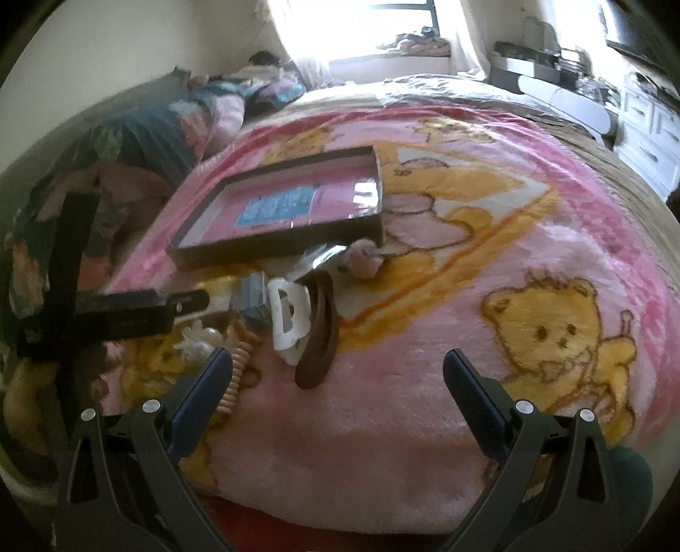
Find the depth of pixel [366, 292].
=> ~237 mm
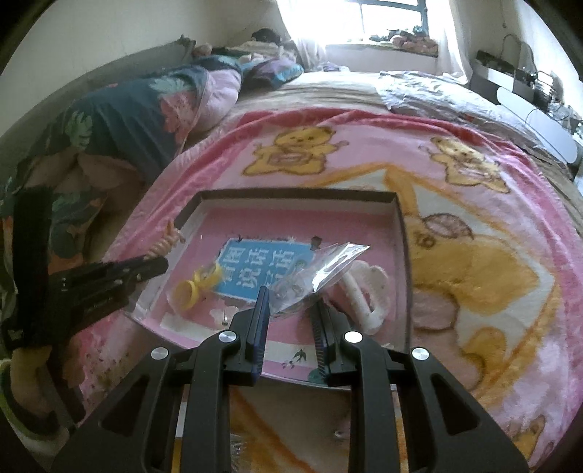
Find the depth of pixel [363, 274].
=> ~196 mm
